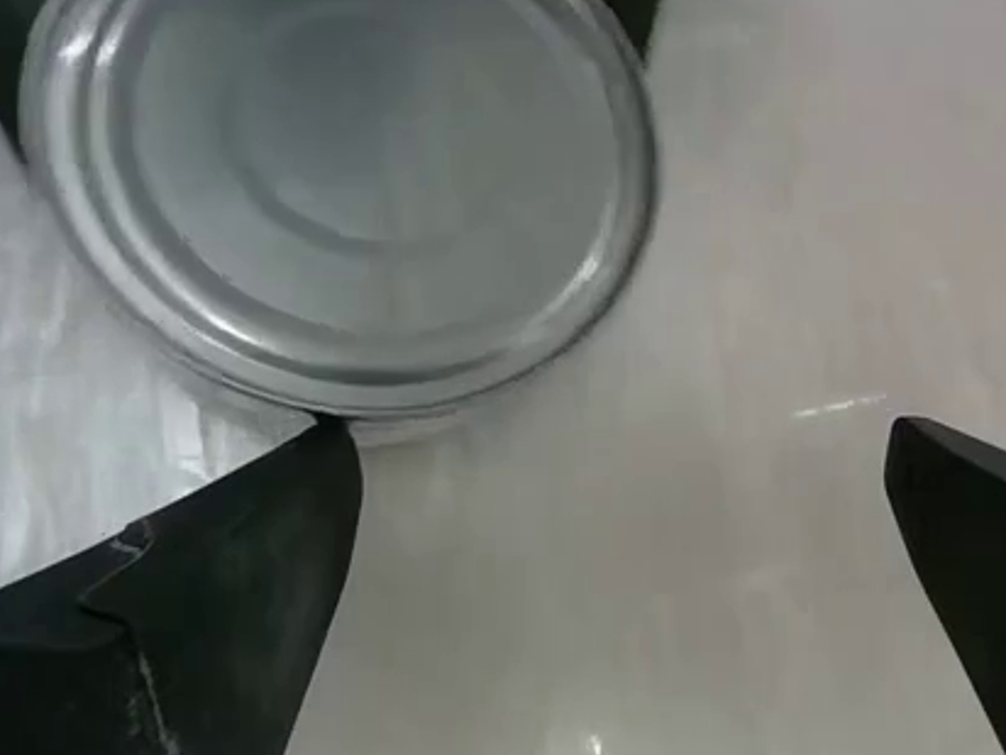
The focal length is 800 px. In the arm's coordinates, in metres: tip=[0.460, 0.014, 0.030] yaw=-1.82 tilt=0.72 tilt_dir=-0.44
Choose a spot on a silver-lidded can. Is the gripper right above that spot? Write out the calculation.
Silver-lidded can: pixel (338, 133)
Spot straight below the gripper: (588, 507)
Offset right in the image ≈ -0.046 m
Offset up in the image ≈ 0.047 m
Image right, in the arm's axes = (cos(yaw), sin(yaw)) = (cos(-1.82), sin(-1.82)) = (-0.247, -0.969)
Image up, in the arm's axes = (-sin(yaw), cos(yaw)) = (0.969, -0.247)
Move = offset right · image right + offset up · image up = -0.046 · (-0.247, -0.969) + 0.047 · (0.969, -0.247) = (0.057, 0.033) m
New position = tip + move = (0.460, 0.014) + (0.057, 0.033) = (0.517, 0.047) m
Distance to move = √(0.057² + 0.033²) = 0.066 m
Lined up (within 0.02 m)? 0.066 ≥ 0.02, so no
